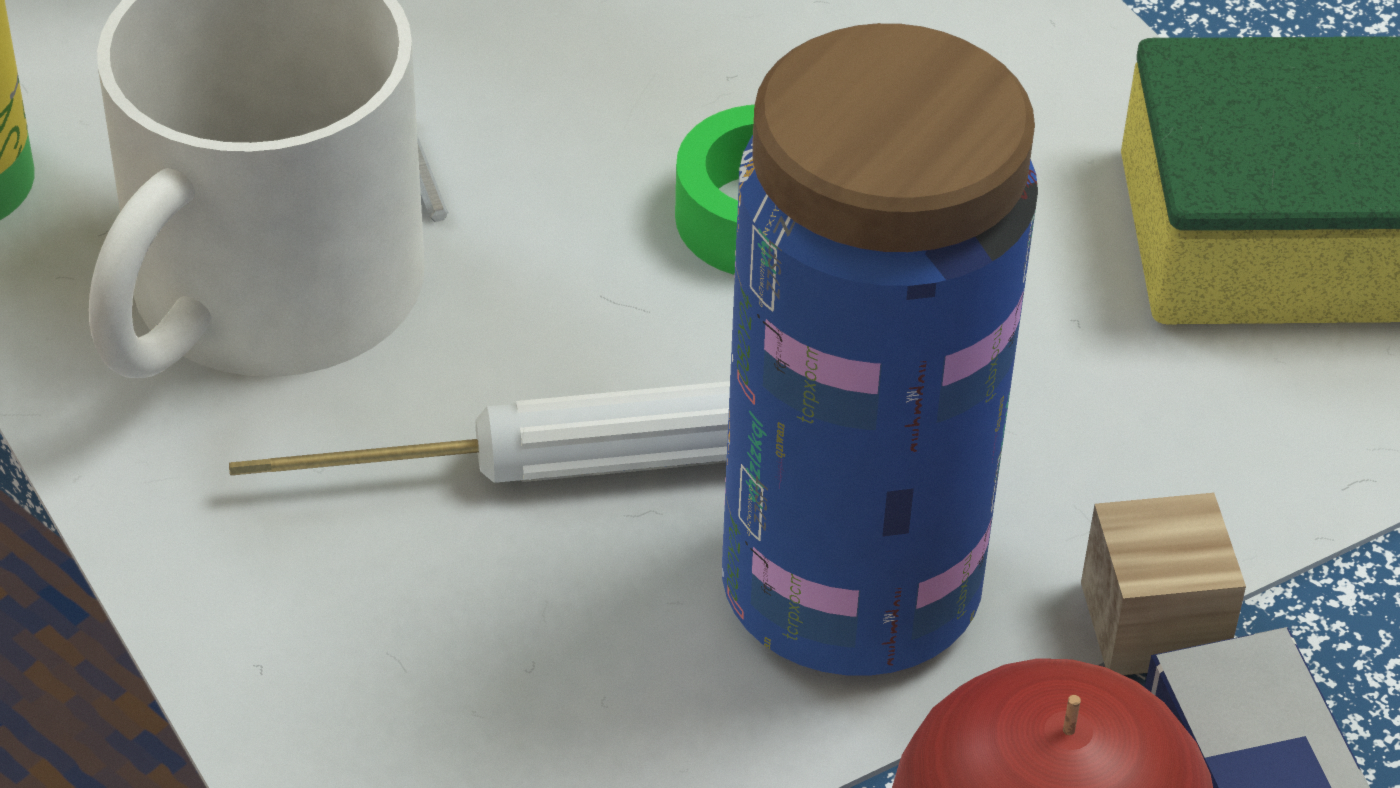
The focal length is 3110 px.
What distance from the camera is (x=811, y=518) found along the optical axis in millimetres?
679

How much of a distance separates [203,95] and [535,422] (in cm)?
13.4

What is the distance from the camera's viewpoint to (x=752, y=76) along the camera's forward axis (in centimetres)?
86.6

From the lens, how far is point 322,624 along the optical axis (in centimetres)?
72.9

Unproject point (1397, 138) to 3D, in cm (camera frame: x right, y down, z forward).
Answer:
(17.8, -6.5, 79.4)

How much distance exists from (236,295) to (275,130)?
0.07 meters

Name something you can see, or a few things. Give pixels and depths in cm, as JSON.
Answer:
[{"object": "mug", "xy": [257, 214], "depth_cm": 74.3}, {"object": "screwdriver", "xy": [567, 436], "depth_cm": 74.8}]

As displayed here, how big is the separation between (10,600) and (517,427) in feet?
3.15

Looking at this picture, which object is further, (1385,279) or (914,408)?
(1385,279)

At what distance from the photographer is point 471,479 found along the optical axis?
0.76m

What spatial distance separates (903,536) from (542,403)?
11.3 centimetres

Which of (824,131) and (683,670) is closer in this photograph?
(824,131)

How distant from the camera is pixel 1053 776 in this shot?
2.067 feet

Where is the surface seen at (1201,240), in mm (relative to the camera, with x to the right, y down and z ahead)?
(126, -38, 779)

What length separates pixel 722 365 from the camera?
79.0 centimetres

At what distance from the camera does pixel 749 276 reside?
64.7 centimetres

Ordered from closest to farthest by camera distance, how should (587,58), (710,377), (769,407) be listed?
(769,407) < (710,377) < (587,58)

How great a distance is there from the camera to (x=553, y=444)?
74.8 centimetres
